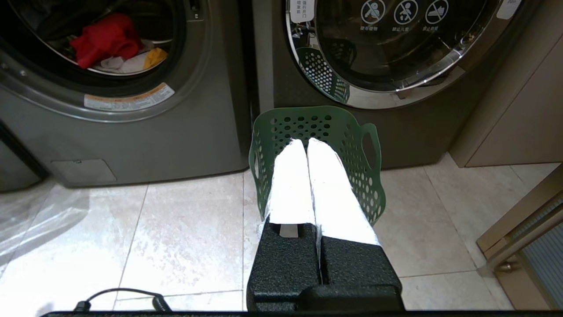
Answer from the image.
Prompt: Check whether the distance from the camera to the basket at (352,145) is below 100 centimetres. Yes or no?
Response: Yes.

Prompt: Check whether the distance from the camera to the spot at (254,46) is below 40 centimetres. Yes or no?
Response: No.

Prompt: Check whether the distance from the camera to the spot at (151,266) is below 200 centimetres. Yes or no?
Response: Yes.

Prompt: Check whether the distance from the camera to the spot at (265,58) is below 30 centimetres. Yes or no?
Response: No.

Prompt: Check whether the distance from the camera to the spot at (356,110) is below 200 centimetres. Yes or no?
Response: Yes.

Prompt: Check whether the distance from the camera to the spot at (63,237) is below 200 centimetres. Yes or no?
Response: Yes.

